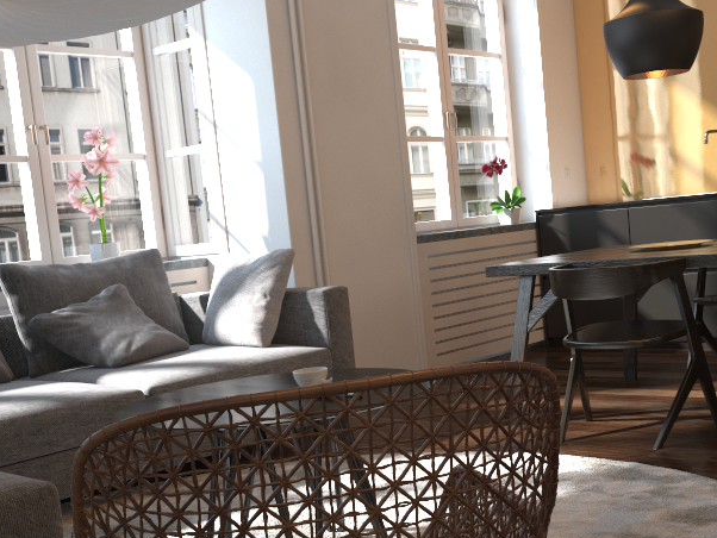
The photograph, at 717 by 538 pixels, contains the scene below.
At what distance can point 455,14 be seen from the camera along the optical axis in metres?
53.1

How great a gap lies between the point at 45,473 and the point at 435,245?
9.81 feet

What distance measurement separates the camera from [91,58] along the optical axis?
2086 inches

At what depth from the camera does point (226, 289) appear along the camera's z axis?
181 inches

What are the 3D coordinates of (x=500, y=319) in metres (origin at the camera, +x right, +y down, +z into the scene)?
(0.86, 0.31, 6.36)

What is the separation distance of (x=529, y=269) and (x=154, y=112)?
240 cm

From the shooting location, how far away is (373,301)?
18.1ft

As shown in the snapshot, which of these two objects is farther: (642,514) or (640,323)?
(640,323)

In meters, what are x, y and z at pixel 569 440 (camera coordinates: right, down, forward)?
(0.81, 0.66, 4.00)

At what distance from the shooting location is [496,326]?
6.32m

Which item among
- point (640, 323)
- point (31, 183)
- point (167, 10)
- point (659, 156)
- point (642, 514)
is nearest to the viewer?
point (167, 10)

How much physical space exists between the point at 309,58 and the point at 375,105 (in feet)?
1.69

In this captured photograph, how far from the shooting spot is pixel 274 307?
14.7 ft

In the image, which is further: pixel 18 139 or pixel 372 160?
pixel 18 139

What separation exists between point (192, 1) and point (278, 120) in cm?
242

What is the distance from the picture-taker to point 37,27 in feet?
8.63

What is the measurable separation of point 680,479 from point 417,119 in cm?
4888

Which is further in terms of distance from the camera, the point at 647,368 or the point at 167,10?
the point at 647,368

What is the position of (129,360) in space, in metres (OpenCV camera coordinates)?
(-0.90, 0.36, 4.17)

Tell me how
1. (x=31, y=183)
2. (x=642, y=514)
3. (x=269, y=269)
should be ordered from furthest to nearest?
(x=31, y=183), (x=269, y=269), (x=642, y=514)

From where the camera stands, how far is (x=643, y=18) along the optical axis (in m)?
4.27

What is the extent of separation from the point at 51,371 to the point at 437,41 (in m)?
3.24

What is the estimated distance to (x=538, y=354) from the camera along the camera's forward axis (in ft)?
21.3
